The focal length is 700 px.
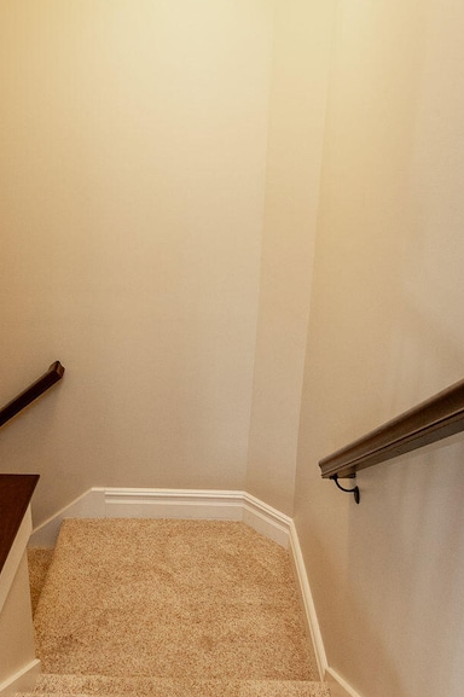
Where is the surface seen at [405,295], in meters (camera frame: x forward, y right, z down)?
(1.74, 0.42, -0.13)

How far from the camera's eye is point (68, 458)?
3.45m

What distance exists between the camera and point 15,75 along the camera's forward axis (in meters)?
2.90

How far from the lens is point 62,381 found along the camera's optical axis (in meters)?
3.32

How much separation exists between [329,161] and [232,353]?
3.37 ft

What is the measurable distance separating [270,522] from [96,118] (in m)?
2.02

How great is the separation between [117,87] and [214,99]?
41 cm

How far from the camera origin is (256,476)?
345 centimetres

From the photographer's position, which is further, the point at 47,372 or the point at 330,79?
the point at 47,372

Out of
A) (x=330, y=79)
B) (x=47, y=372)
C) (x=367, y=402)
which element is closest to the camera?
(x=367, y=402)

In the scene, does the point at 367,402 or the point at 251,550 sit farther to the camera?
the point at 251,550

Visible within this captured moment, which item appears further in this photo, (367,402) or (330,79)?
(330,79)

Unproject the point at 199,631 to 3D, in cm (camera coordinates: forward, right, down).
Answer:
(274, -13, 114)

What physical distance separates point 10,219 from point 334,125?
1450 mm

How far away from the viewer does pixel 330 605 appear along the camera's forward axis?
2.39m

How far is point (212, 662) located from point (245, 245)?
1747 mm

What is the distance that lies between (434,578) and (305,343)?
1.69 m

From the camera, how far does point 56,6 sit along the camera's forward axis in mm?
2839

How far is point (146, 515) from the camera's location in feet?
11.7

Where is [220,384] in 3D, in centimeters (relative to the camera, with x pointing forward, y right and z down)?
(336, -6, 18)

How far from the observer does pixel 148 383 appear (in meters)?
3.35

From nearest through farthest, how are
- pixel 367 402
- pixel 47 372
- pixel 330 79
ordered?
pixel 367 402
pixel 330 79
pixel 47 372

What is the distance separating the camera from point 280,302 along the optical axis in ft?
10.2
